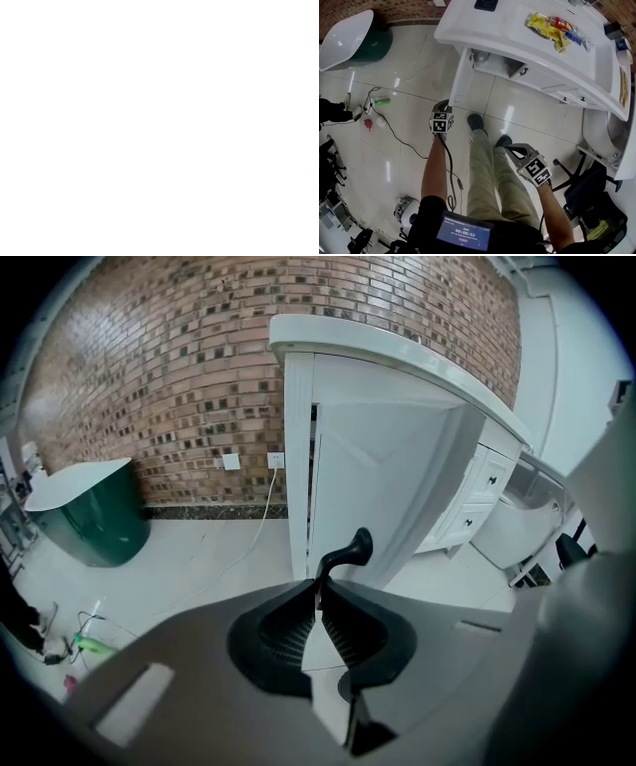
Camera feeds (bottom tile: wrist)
The point at (261,393) sits 21.7 inches from the camera.
Seen from the camera, of the point at (268,532) and the point at (208,578) the further one is the point at (268,532).
The distance from the camera to the point at (312,378) is 8.4 inches.
